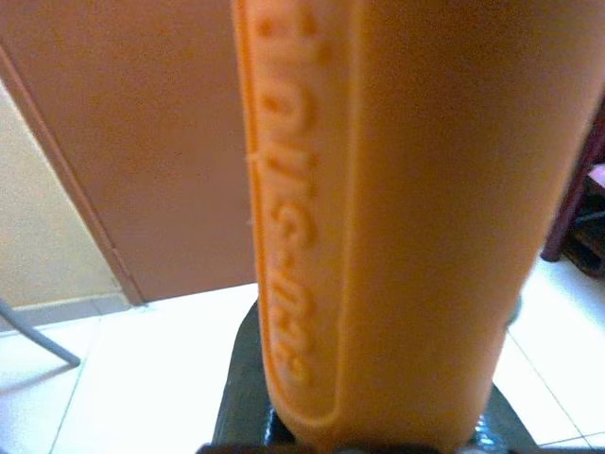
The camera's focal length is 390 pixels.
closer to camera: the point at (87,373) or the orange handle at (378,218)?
The orange handle at (378,218)

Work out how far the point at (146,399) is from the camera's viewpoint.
896 millimetres

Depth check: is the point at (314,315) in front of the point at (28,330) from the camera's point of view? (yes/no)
Yes

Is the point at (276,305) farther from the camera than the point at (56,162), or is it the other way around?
The point at (56,162)

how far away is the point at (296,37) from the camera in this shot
47 millimetres

